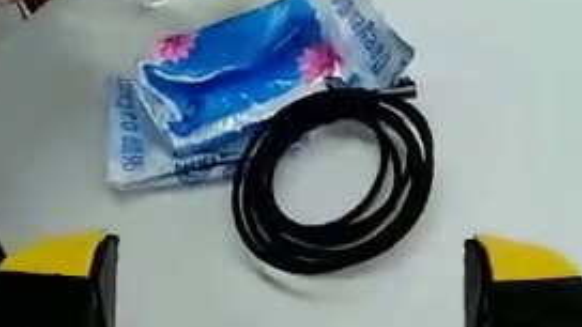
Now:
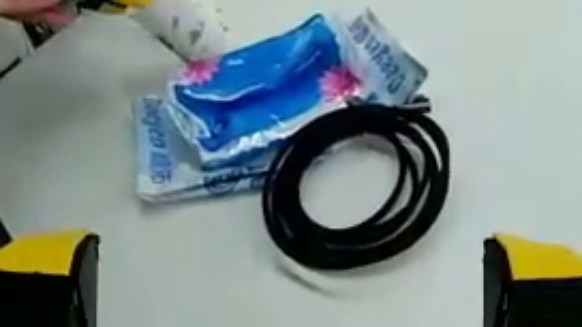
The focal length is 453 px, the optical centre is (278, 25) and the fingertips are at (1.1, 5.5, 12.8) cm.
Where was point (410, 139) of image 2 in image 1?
[392, 127]
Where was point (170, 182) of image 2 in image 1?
[141, 170]
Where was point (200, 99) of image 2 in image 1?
[171, 80]
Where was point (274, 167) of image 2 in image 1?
[248, 155]
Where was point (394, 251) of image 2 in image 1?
[373, 252]
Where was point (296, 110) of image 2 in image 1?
[273, 91]
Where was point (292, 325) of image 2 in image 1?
out of view
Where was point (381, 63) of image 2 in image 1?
[365, 40]
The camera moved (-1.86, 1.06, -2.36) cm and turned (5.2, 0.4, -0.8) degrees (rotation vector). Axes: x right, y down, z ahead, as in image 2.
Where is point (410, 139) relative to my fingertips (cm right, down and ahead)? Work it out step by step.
In image 1: (392, 127)
Lens distortion: too large to triangulate
Depth by eye ~ 25.9 cm
Right of the camera ~ 8.0 cm
Down from the camera ~ 6.9 cm
Offset = (right, down, depth) - fingertips = (8.0, 6.9, 25.9) - (1.1, 5.5, 12.8) = (6.9, 1.4, 13.1) cm
Between the fingers? no
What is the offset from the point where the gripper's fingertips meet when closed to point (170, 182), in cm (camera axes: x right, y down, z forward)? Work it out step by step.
In image 1: (141, 170)
Lens distortion: noticeable, but triangulation still works here
Corrected for the turn = (141, 170) rotated by (-5.2, -0.4, 0.8) degrees = (130, 215)
Disparity in x = 130 - 170 = -40 px
Pixels from centre = 130 - 278 = -148 px
Depth = (focal length * move right - pixels from centre * move ahead) / disparity = (453 * (-1.86) - (-148) * (-2.36)) / (-40) = (-842.58 - 349.28) / (-40) = -1191.86 / (-40) = 29.8 cm
Right of the camera ~ -7.6 cm
Down from the camera ~ 11.1 cm
Offset = (right, down, depth) - fingertips = (-7.6, 11.1, 29.8) - (1.1, 5.5, 12.8) = (-8.7, 5.6, 17.0) cm
Between the fingers? no
